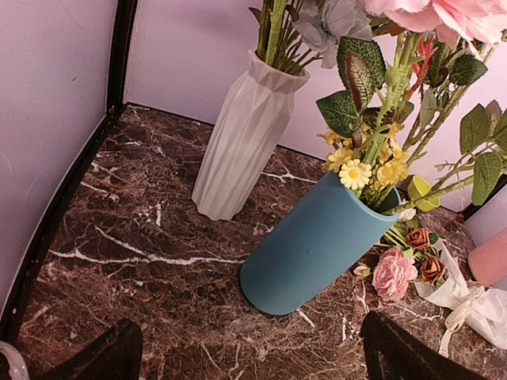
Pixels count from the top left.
In the image from the wrist camera, what shift lines the gripper up on the big green leaf at (483, 184)? Give it in centimetres. Format: JSON Use signs: + is right and down. -> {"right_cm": 14.4, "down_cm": -4.1}
Compute the lateral displacement of the pink bloom at (393, 273) from the center of the fingertips. Give it in centimetres. Format: JSON Count right as positive. -> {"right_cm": 22.9}
How far must I push the gripper forward so the fingertips line up with the big green leaf at (483, 184)? Give it in centimetres. Format: JSON -> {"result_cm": 5.3}
how far away is the pink bloom at (393, 273) from the camera in this shot
Give it in centimetres. Format: JSON -> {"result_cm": 37.5}
